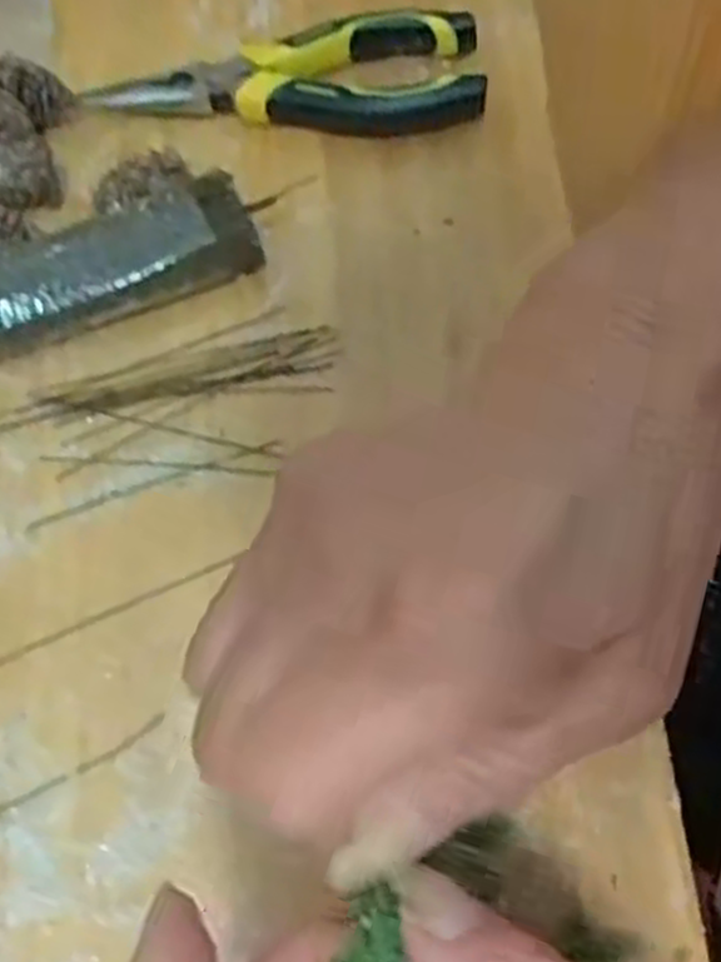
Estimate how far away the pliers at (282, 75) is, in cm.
37.8
